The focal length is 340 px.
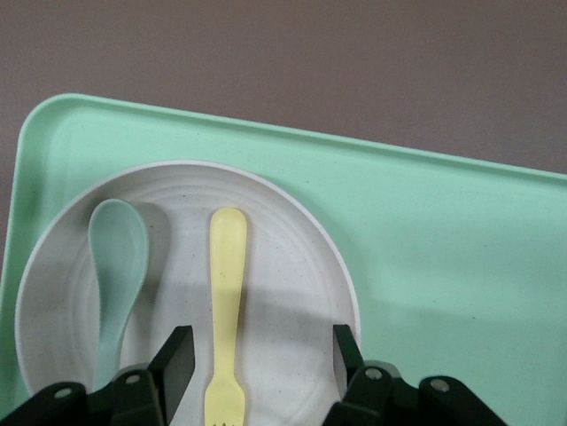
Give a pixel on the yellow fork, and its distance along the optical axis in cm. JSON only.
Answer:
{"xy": [227, 293], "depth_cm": 20.7}

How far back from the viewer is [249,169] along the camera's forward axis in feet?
0.705

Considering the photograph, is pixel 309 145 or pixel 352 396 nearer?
pixel 352 396

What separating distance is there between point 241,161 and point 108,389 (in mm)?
141

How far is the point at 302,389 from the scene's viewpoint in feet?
0.710

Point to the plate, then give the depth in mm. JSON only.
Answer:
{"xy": [292, 257], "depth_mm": 212}

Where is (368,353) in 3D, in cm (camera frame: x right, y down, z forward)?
(5.3, 8.9, 21.8)

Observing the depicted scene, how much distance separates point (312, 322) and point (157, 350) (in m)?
0.100

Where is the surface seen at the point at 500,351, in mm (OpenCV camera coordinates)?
(136, 86, 215)

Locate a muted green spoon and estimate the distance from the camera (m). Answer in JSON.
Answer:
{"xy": [115, 257], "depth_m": 0.202}

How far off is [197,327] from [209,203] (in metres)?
0.079

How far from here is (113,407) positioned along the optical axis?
0.098 metres

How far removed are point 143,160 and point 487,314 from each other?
23.8 centimetres

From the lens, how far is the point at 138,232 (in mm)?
199

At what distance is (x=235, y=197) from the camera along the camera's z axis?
207mm

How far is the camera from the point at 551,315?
0.213m

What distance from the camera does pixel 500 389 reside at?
216 mm

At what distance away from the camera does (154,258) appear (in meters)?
0.213
